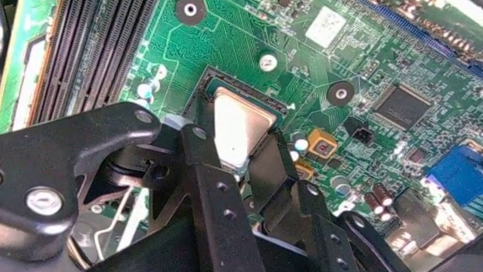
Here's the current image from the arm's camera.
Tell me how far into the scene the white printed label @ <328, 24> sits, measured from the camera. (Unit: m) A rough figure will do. Around 0.13 meters
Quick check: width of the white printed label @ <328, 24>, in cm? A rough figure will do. Around 1 centimeter
